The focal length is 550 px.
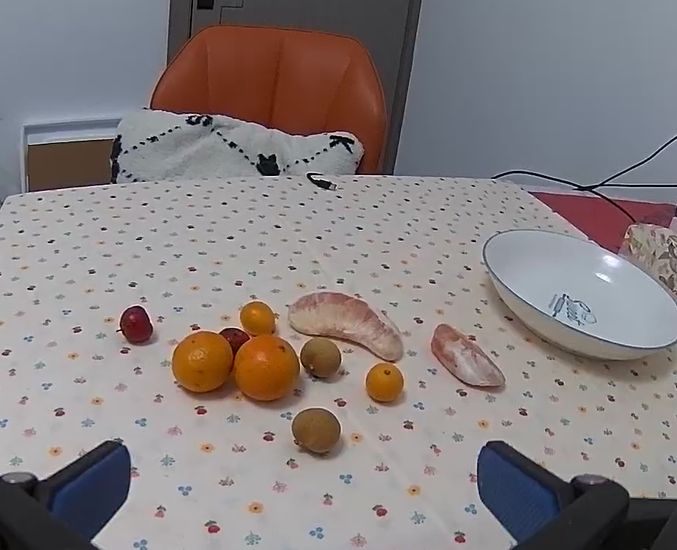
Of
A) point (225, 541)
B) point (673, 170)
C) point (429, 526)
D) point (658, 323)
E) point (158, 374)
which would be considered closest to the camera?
point (225, 541)

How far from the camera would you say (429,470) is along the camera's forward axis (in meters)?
0.308

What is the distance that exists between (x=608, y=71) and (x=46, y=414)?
132.9 cm

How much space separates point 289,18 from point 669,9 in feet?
4.018

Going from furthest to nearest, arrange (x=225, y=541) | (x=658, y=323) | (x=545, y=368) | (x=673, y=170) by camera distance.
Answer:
1. (x=673, y=170)
2. (x=658, y=323)
3. (x=545, y=368)
4. (x=225, y=541)

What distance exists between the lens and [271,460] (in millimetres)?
299

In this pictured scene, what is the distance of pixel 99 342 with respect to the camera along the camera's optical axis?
364mm

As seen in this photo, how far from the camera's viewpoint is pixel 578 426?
1.174 ft

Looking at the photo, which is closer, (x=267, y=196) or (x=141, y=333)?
(x=141, y=333)

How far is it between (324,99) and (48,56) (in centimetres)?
104.5

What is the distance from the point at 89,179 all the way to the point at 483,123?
1262 mm

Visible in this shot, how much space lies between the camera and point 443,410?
0.358 meters

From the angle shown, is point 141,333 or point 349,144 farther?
point 349,144

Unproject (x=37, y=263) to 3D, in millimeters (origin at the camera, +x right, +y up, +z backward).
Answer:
(-272, 15, -445)

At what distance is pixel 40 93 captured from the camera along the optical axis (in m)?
1.546

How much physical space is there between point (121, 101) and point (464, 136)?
3.736 feet

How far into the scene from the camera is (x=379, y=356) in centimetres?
39.5

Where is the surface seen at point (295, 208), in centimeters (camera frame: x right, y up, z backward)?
(-4.8, 7.5, -62.0)

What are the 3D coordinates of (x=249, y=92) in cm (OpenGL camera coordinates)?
(-18.2, 38.5, -109.8)

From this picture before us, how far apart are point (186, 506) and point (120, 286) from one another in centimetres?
22.7

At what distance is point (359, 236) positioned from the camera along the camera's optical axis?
1.879 feet

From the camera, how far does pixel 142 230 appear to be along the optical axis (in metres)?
0.524

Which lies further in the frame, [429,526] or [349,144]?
[349,144]
